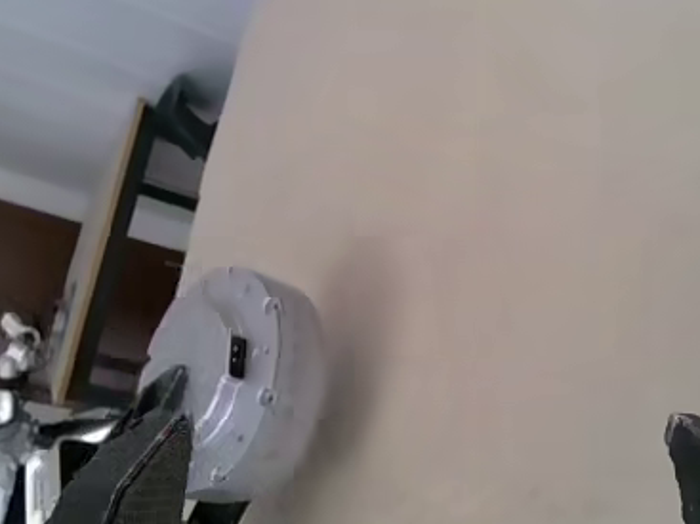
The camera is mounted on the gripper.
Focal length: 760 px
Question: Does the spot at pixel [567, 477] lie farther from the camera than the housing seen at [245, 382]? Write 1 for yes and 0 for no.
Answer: 0

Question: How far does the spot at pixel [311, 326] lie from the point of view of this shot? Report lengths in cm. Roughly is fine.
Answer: 29 cm

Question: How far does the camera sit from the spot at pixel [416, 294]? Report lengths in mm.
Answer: 287 mm

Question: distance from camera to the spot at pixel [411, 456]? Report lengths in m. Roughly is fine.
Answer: 0.26 m

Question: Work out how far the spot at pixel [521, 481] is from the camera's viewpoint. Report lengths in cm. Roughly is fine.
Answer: 20 cm

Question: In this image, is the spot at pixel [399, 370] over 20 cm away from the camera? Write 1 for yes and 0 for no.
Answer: 1

